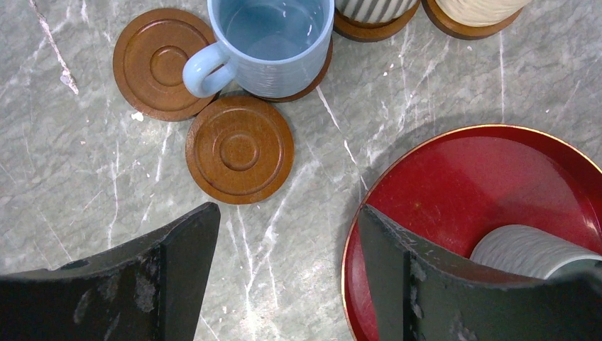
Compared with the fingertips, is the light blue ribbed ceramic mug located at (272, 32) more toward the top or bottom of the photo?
The light blue ribbed ceramic mug located at (272, 32) is closer to the top edge than the fingertips.
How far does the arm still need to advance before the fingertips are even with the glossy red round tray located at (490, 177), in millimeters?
Looks like 121 millimeters.
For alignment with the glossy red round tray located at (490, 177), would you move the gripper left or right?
Should be right.
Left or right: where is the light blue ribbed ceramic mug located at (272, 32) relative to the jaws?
Hmm, left.
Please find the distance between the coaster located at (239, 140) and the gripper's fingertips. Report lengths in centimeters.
About 17.7 centimeters.
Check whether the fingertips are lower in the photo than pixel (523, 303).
No.
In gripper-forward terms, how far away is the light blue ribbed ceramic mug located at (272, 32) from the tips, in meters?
I'd say 0.219 meters.
